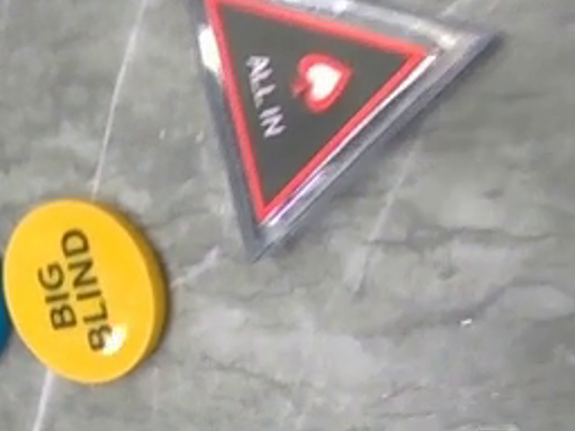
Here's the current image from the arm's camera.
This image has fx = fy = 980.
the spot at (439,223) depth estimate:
0.22 metres.
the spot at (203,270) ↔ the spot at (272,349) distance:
0.03 metres.
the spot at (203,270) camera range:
0.24 metres.
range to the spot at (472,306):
0.22 metres.
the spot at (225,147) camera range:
0.23 metres.
